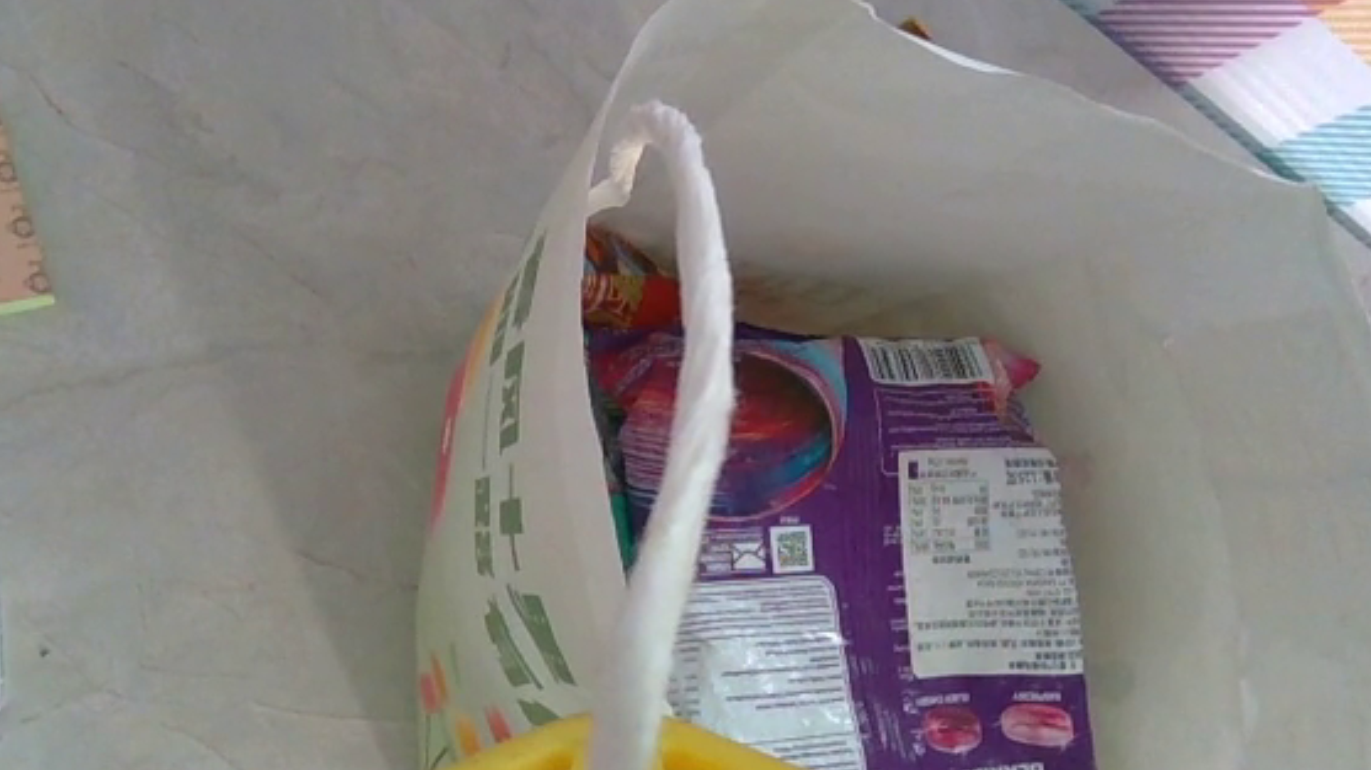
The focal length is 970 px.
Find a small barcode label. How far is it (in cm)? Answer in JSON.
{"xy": [899, 362], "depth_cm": 26.4}
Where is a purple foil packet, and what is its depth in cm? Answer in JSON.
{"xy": [882, 631], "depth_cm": 24.8}
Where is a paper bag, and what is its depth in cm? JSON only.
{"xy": [909, 188], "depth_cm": 25.9}
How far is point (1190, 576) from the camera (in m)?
0.249
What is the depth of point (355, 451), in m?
0.368
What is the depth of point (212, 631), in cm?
33.5
